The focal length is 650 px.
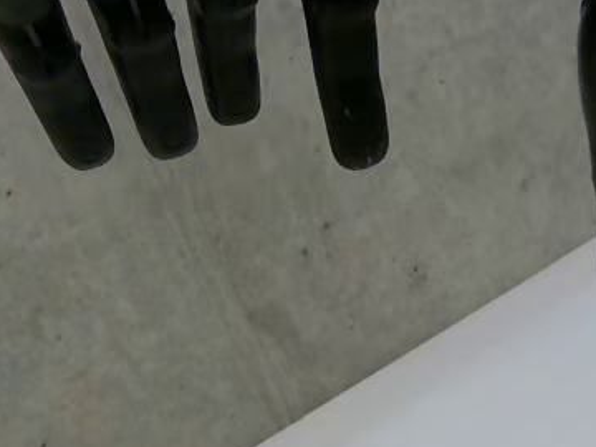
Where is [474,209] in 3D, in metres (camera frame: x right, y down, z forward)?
(0.213, -0.017, 0.779)

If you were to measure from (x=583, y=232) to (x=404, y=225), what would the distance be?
10.68 inches

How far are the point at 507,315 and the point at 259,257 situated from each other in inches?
10.65

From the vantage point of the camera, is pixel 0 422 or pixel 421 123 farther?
pixel 421 123

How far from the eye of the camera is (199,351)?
0.632 meters

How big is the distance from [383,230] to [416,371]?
172 millimetres

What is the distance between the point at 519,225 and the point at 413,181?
0.157 m

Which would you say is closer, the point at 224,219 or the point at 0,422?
the point at 0,422

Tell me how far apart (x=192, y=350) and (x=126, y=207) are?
15.0 centimetres

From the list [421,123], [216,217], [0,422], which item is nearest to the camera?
[0,422]

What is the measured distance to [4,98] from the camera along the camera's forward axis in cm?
61.9

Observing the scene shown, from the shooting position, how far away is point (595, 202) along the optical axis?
2.801 feet

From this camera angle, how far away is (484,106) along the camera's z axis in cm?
81.4

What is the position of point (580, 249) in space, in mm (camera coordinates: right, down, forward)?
(362, 32, 812)

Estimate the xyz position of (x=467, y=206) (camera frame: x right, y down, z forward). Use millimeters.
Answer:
(205, -21, 777)

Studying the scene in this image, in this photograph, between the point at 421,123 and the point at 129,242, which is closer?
the point at 129,242

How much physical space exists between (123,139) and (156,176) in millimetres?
45

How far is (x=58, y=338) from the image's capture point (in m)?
0.591

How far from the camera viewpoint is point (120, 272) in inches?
24.50

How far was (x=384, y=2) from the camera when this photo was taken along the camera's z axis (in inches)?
31.08

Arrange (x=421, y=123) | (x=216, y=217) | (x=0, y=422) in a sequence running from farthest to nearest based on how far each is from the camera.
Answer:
(x=421, y=123) > (x=216, y=217) > (x=0, y=422)

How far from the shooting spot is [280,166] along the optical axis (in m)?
0.701

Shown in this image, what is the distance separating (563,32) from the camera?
2.913ft
